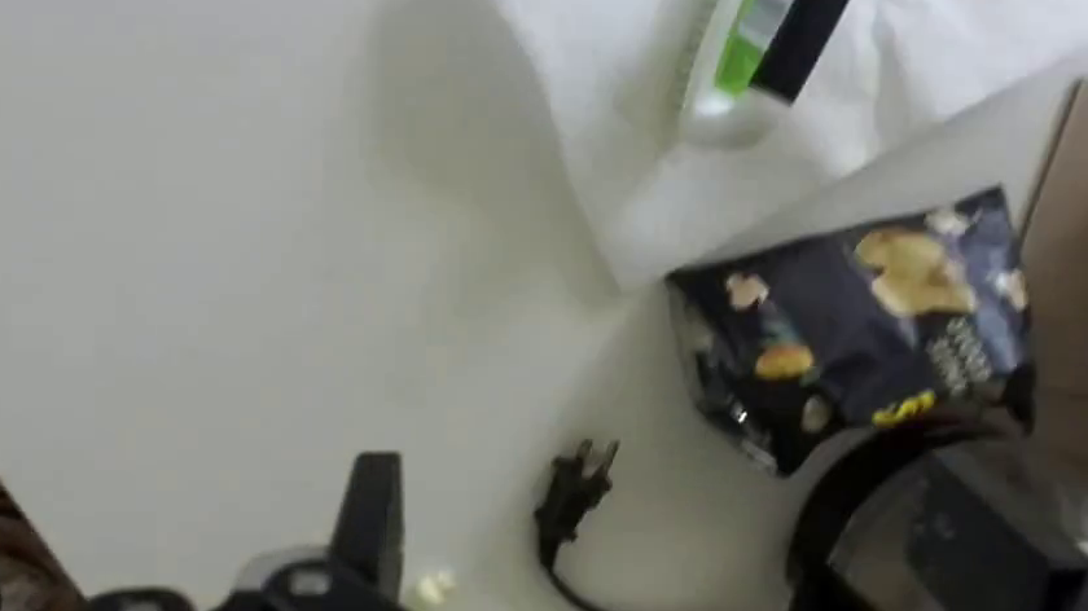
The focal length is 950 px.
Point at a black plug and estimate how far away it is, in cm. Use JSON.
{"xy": [579, 484], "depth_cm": 46.2}
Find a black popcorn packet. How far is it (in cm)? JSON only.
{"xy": [850, 329], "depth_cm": 43.2}
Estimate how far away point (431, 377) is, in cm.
45.1
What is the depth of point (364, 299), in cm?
43.0
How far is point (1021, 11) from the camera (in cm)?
42.6
